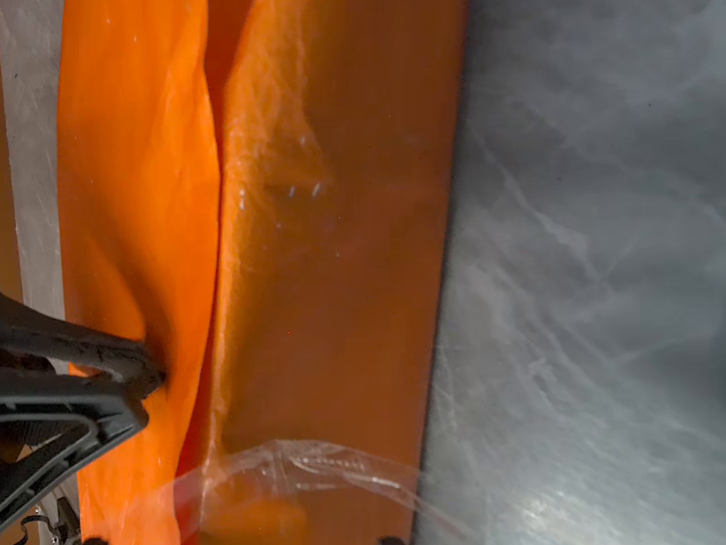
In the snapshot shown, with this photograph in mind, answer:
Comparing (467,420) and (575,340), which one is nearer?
(575,340)

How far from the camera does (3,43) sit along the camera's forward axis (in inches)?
20.71

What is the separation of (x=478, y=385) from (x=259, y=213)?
0.086 metres

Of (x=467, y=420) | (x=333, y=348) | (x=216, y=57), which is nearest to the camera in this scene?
(x=216, y=57)

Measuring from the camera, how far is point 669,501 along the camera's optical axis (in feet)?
0.410

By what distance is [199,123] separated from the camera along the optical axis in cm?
9.9

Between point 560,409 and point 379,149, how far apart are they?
0.253 ft

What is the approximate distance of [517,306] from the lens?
0.466ft

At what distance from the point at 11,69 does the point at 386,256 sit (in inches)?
24.45

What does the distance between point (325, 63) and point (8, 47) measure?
2.086 feet

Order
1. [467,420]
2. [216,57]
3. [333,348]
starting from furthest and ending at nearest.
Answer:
[467,420] > [333,348] > [216,57]

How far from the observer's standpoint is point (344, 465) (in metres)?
0.136

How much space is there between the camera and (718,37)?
0.113 m

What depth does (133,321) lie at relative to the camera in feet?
0.456

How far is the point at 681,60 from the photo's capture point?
0.117 m

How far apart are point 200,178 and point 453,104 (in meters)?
0.073

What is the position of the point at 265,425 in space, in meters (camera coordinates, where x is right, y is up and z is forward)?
(-0.024, -0.035, 0.115)

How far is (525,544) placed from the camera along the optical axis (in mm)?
147

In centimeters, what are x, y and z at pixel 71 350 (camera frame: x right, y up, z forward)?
(-8.6, -2.1, 12.5)

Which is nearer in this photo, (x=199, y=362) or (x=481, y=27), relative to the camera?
(x=199, y=362)

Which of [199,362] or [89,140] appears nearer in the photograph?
[199,362]

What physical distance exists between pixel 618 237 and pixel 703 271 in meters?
0.016

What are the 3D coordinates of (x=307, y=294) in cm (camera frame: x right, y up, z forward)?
(-1.4, -0.5, 11.4)
